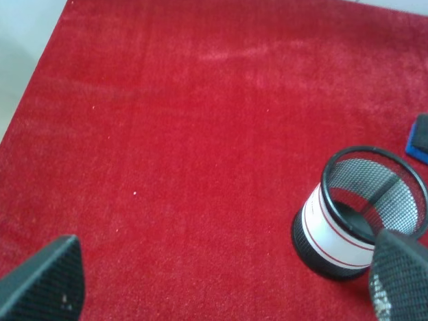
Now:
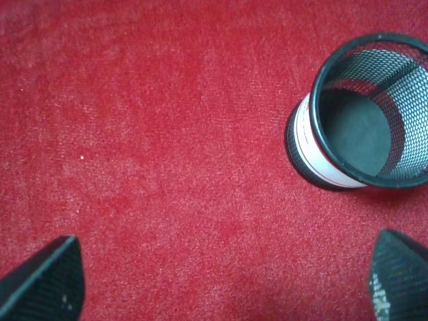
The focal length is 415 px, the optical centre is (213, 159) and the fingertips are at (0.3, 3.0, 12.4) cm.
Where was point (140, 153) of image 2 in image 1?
[178, 204]
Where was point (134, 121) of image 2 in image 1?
[181, 180]
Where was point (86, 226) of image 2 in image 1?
[119, 244]
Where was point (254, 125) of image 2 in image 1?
[270, 210]
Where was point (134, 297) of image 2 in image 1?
[138, 315]
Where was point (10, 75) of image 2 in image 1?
[104, 127]
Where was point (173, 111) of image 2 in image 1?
[211, 182]
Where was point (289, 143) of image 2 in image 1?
[295, 226]
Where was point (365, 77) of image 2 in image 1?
[360, 190]
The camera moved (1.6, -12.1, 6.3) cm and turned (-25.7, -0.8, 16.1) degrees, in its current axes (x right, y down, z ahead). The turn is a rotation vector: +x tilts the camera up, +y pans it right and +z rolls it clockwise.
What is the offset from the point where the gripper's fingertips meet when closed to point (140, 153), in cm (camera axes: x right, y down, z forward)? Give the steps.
Same point in image 1: (178, 204)
Lens distortion: small
Corrected for the turn = (178, 204) rotated by (25.7, 0.8, -16.1) degrees = (170, 22)
Shift in y = 22 - 153 = -131 px
Pixels from centre = 22 - 159 = -137 px
Depth = (focal length · move down - pixels from centre · move ahead) / shift = (415 · (-12.1) - (-137) · 6.3) / (-131) = (-5021.5 - (-863.1)) / (-131) = -4158.4 / (-131) = 31.7 cm
Right of the camera = (x - centre x) · depth / focal length = (140 - 213) · 31.7 / 415 = -5.6 cm
Down from the camera = (y - centre y) · depth / focal length = (153 - 159) · 31.7 / 415 = -0.5 cm
Offset = (right, down, depth) - fingertips = (-5.6, -0.5, 31.7) - (0.3, 3.0, 12.4) = (-5.9, -3.5, 19.3) cm
If I closed now, would that point be between the fingertips? no
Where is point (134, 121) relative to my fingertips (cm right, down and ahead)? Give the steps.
Same point in image 1: (181, 180)
Lens distortion: small
Corrected for the turn = (181, 180) rotated by (25.7, 0.8, -16.1) degrees = (164, -4)
Shift in y = -4 - 121 = -125 px
Pixels from centre = -4 - 159 = -163 px
Depth = (focal length · move down - pixels from centre · move ahead) / shift = (415 · (-12.1) - (-163) · 6.3) / (-125) = (-5021.5 - (-1026.9)) / (-125) = -3994.6 / (-125) = 32.0 cm
Right of the camera = (x - centre x) · depth / focal length = (134 - 213) · 32.0 / 415 = -6.1 cm
Down from the camera = (y - centre y) · depth / focal length = (121 - 159) · 32.0 / 415 = -2.9 cm
Offset = (right, down, depth) - fingertips = (-6.1, -2.9, 32.0) - (0.3, 3.0, 12.4) = (-6.4, -5.9, 19.6) cm
If I closed now, would that point be between the fingertips? no
